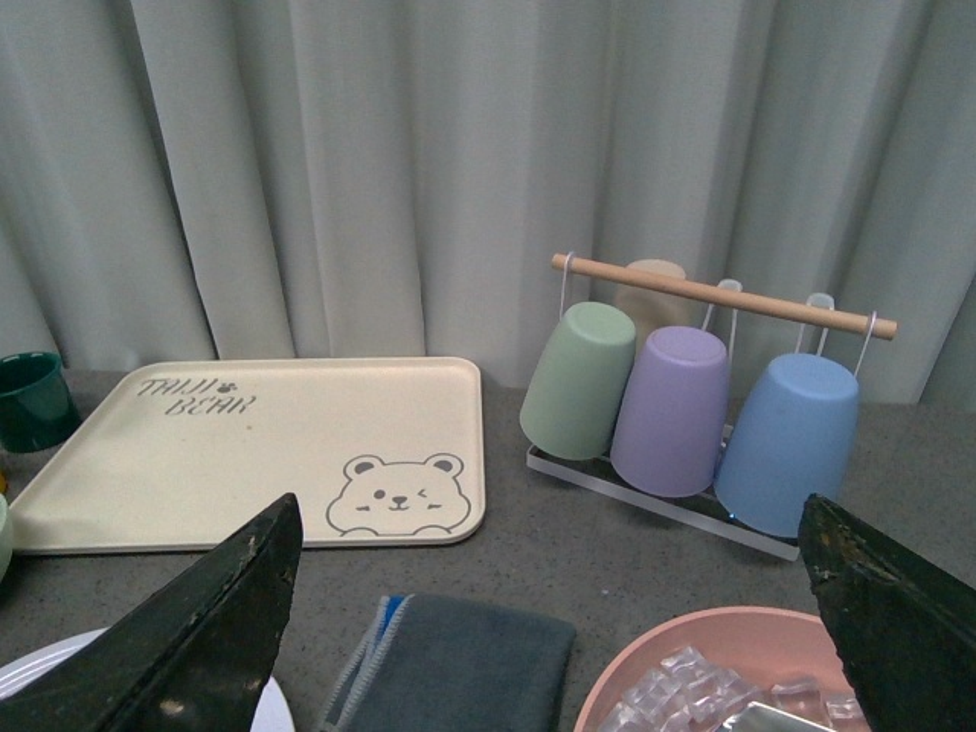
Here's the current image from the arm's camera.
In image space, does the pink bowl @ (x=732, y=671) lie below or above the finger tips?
below
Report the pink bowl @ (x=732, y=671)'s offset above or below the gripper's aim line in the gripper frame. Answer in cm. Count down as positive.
20.3
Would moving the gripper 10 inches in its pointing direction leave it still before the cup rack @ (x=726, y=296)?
yep
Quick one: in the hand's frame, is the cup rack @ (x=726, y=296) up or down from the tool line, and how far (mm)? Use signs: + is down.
120
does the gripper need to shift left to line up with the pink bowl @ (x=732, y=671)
nope
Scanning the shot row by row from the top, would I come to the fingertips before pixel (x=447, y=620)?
yep
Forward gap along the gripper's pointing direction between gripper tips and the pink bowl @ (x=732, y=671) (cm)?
10.6
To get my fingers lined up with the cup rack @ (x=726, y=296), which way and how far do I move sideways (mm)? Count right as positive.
181
